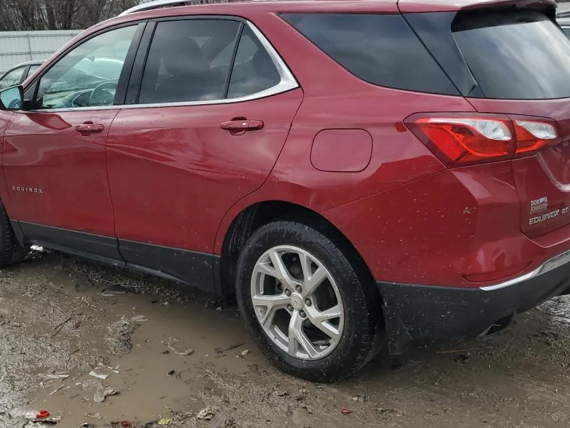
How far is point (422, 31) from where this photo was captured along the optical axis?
2881 millimetres

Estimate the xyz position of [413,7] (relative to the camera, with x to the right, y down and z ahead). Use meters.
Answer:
(0.56, -0.90, 2.94)

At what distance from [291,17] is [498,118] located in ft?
3.80

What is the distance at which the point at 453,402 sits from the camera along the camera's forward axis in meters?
3.17

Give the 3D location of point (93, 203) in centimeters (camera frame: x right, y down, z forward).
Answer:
(-117, -7, 410)

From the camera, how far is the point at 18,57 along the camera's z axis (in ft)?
109

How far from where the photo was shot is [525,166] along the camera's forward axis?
273cm

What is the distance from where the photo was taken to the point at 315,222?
10.3 feet

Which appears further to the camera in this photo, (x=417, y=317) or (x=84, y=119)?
(x=84, y=119)

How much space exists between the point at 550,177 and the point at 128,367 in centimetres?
227

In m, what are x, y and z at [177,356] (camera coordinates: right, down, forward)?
(-0.58, 0.77, 3.69)

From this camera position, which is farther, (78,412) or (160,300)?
(160,300)

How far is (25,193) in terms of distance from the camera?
4.59m

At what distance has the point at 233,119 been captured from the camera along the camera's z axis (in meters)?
3.29

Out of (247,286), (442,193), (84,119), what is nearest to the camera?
(442,193)

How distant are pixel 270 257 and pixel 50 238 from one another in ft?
6.48

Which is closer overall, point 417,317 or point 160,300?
point 417,317

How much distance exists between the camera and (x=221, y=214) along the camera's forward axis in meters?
3.40

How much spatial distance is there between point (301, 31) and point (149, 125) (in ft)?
3.36

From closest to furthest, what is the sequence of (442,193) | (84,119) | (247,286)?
(442,193) < (247,286) < (84,119)

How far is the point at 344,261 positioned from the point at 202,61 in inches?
54.0

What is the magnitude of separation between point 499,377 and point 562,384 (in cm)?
28

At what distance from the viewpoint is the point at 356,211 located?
2894 mm
